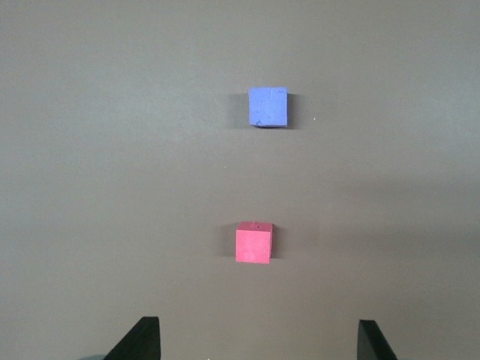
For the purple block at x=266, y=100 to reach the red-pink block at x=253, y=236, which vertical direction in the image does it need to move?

Down

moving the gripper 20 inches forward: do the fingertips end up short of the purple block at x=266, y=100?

No

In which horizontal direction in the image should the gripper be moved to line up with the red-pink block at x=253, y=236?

Left

